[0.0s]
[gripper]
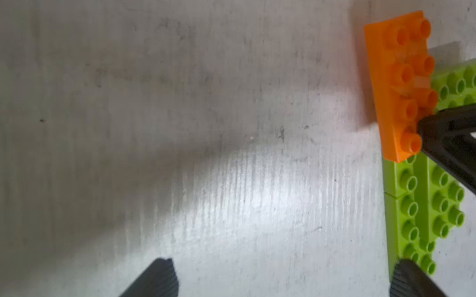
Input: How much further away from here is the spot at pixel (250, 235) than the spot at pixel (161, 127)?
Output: The depth offset of the spot at pixel (250, 235) relative to the spot at pixel (161, 127) is 2.8 cm.
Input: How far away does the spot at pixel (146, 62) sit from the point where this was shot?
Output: The z-distance from the camera to the spot at pixel (146, 62) is 11.0 cm.
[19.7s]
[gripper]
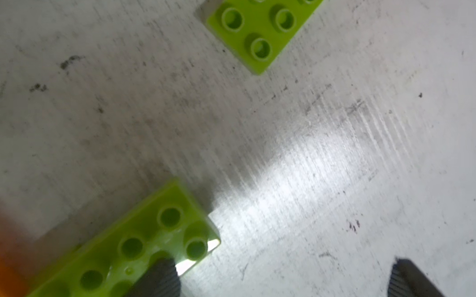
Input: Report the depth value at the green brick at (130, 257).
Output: The camera sees the green brick at (130, 257) at a depth of 12.4 cm.
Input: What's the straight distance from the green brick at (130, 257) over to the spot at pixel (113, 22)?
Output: The segment joining the green brick at (130, 257) and the spot at pixel (113, 22) has a length of 8.4 cm.
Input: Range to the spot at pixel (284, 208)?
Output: The spot at pixel (284, 208) lies at roughly 15.4 cm from the camera.
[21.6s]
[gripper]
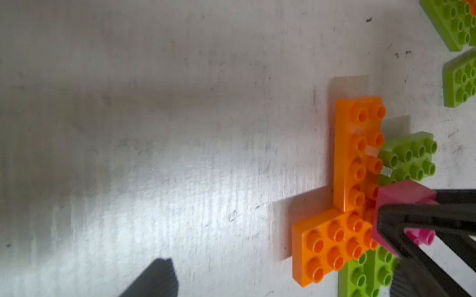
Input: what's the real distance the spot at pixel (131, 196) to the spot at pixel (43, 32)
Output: Taking depth into account, the spot at pixel (131, 196) and the spot at pixel (43, 32) are 6.7 cm apart.
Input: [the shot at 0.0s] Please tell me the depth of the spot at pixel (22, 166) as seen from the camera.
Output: The distance from the camera to the spot at pixel (22, 166) is 10.6 cm.
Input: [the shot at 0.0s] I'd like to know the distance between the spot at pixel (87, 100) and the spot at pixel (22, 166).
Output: distance from the spot at pixel (87, 100) to the spot at pixel (22, 166) is roughly 2.6 cm
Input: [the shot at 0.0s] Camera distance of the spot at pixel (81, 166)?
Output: The spot at pixel (81, 166) appears at a camera distance of 11.2 cm.
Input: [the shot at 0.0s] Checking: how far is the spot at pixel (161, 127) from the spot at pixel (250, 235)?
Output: The spot at pixel (250, 235) lies at a distance from the spot at pixel (161, 127) of about 6.3 cm.
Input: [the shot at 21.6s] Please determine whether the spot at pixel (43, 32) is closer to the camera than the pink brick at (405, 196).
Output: Yep.
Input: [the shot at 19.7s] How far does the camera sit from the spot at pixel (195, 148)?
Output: Seen from the camera, the spot at pixel (195, 148) lies at a depth of 13.9 cm.
